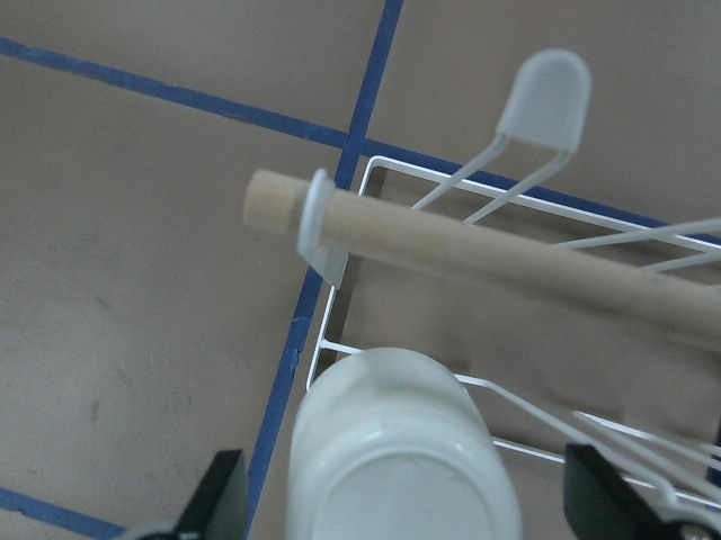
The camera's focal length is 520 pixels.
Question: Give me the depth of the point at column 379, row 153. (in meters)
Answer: 0.296m

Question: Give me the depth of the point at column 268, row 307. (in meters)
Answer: 0.287m

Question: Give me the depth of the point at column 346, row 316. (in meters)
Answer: 0.285m

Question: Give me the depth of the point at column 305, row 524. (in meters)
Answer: 0.125m

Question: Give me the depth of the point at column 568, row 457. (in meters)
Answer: 0.141m

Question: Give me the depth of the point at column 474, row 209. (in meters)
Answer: 0.292m

